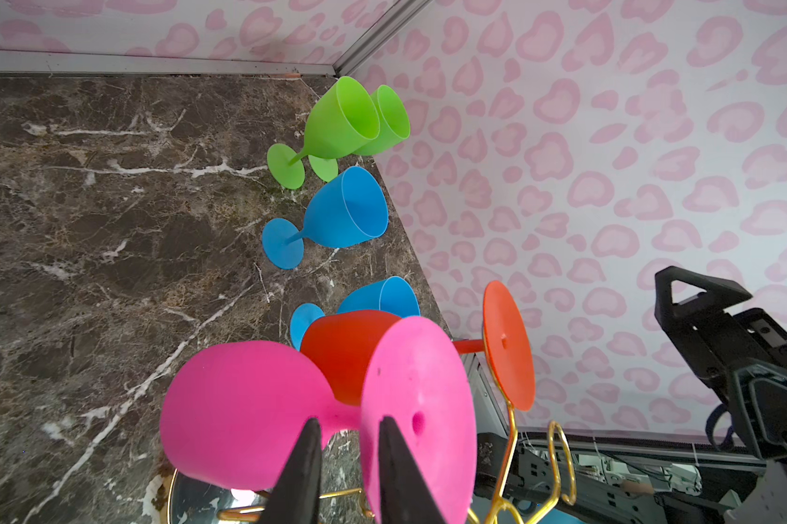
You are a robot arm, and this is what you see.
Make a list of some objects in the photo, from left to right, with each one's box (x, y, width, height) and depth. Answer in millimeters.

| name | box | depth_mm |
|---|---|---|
| blue plastic goblet | [262, 166, 126, 103] | 425 |
| green plastic goblet | [267, 76, 113, 114] | 386 |
| blue plastic goblet | [290, 303, 35, 48] | 475 |
| green plastic goblet | [310, 85, 101, 97] | 511 |
| blue plastic goblet | [337, 276, 83, 42] | 406 |
| orange plastic goblet | [483, 281, 52, 130] | 200 |

